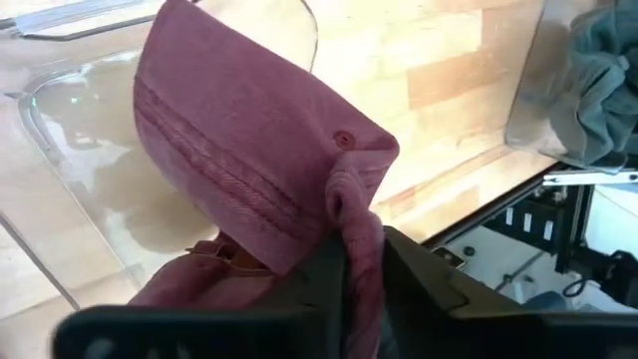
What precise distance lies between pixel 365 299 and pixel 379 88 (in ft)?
0.97

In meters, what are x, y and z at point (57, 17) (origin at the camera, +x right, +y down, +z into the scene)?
(-0.162, -0.101, 0.196)

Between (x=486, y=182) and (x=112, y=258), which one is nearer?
(x=112, y=258)

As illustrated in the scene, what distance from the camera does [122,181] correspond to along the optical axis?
0.784 ft

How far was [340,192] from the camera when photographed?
0.310 feet

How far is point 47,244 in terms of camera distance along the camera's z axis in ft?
0.74

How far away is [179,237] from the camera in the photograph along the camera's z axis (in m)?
0.27

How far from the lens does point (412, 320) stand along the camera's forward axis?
0.223 feet

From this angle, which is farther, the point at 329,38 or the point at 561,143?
the point at 561,143

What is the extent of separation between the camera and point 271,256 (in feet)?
0.37

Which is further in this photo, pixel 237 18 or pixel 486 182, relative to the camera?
pixel 486 182

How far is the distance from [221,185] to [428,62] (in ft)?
1.09

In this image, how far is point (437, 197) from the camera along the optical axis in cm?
44.7

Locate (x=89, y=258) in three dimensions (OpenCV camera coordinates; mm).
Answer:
(-176, 57, 241)

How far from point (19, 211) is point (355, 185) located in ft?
0.79

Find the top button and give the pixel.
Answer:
(342,139)

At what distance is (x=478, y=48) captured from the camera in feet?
1.34

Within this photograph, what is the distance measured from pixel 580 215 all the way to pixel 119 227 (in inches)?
32.88
